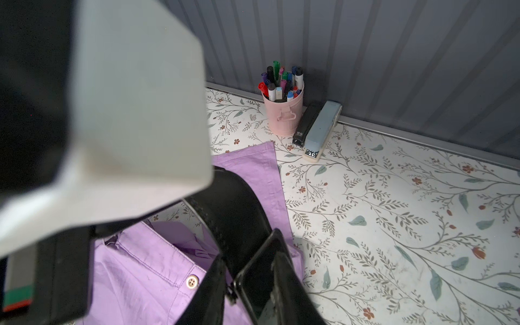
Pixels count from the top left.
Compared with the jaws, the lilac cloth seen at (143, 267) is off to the left.
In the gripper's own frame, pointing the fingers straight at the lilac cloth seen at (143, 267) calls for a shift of 14.6 centimetres left and 14.1 centimetres down.
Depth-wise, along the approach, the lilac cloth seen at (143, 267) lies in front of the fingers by 9.3 centimetres.
